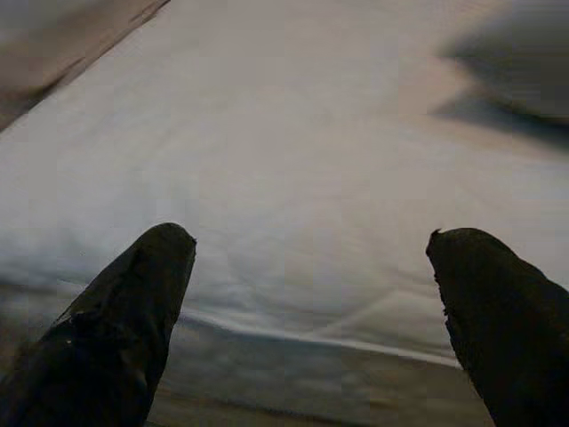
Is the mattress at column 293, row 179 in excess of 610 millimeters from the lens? no
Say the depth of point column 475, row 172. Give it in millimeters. approx. 334 millimeters
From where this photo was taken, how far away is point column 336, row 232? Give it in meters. approx. 0.318 meters
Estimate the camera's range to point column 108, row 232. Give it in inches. approx. 14.7 inches
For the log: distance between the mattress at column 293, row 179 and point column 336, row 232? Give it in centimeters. approx. 7.6 centimeters
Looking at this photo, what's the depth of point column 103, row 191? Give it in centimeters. approx. 40.7 centimeters
